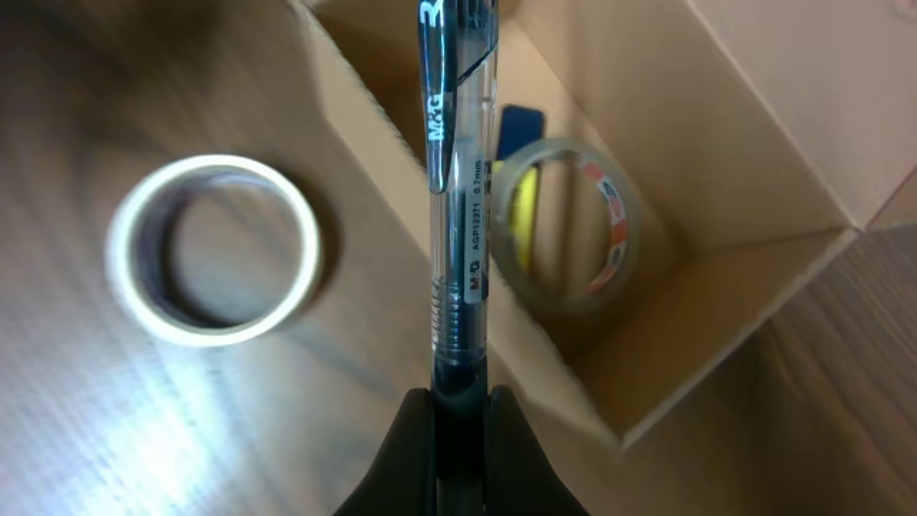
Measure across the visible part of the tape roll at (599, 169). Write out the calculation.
True span ≈ 9.7 cm
Edge pixels: (565, 139), (565, 313)
Span in pixels = 313 − 139 = 174 px
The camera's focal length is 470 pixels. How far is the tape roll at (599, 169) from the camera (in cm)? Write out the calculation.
Distance from the camera = focal length × true span ÷ span in pixels = 470 × 9.7 ÷ 174 = 26.2 cm
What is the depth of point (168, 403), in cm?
22.8
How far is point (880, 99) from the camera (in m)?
0.192
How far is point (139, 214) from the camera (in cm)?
21.8
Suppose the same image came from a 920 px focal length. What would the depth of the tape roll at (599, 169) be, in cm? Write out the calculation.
Distance from the camera = focal length × true span ÷ span in pixels = 920 × 9.7 ÷ 174 = 51.3 cm
